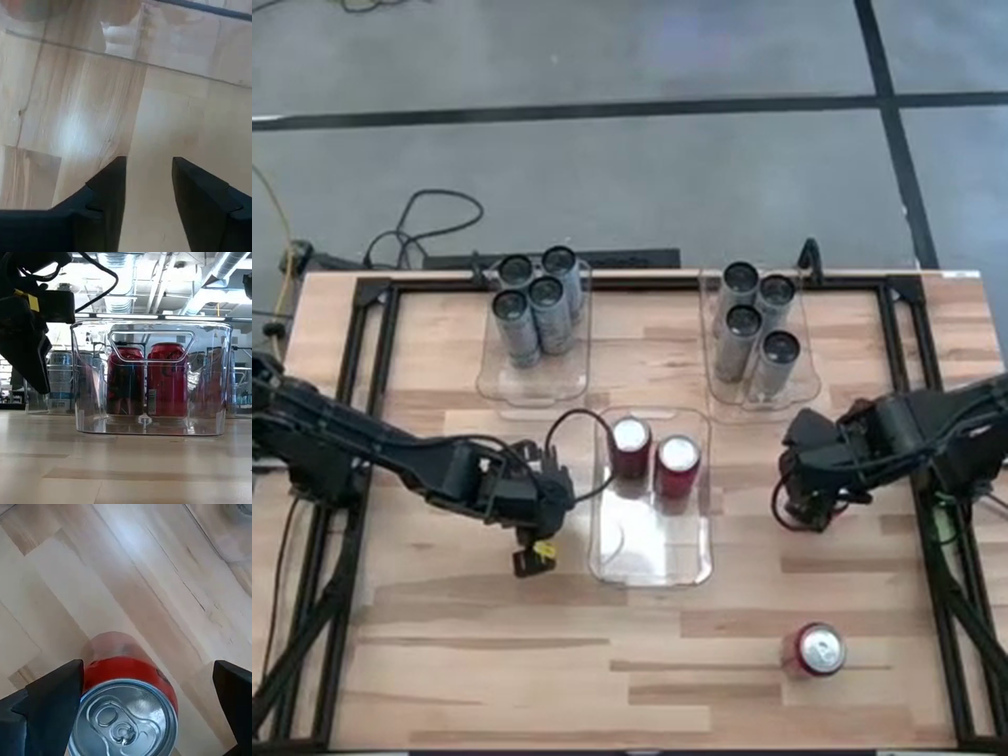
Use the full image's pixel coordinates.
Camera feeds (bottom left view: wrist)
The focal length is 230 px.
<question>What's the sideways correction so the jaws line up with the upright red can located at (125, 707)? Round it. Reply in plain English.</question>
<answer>1 centimeter to the left to line up with the upright red can located at (125, 707).</answer>
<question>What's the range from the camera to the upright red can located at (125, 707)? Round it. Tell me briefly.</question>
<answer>Approximately 10 centimeters.</answer>
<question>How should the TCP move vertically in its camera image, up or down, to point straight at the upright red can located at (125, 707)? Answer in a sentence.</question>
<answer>Go down to aim at the upright red can located at (125, 707).</answer>
